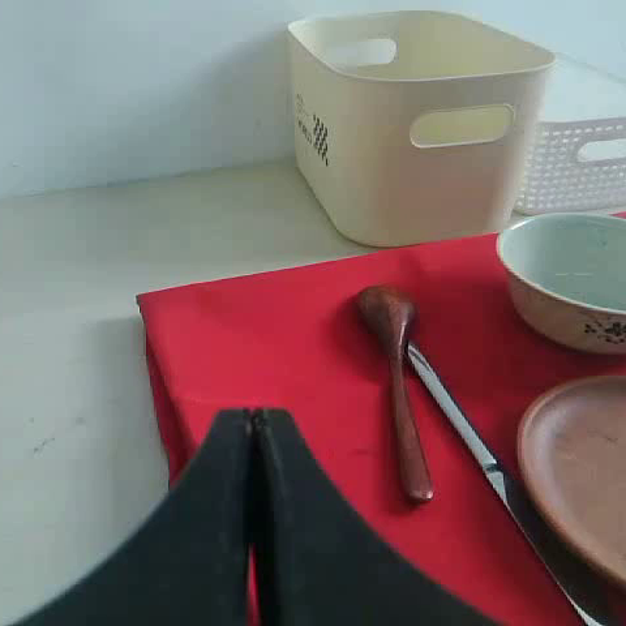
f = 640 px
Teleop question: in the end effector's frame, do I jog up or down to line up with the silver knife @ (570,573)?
Down.
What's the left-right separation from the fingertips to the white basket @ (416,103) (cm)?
Right by 11.4 centimetres.
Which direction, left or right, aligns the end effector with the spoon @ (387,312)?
Right.
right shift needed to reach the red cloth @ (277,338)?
Yes.
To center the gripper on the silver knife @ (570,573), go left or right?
Right.
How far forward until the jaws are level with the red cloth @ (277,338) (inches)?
11.1 inches.
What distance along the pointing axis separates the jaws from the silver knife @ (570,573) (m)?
0.115 metres.
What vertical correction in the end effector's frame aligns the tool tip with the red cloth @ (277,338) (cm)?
Down by 10.9 centimetres.
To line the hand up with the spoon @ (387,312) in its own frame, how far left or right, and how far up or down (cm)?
Right by 8.9 centimetres, then down by 9.4 centimetres.
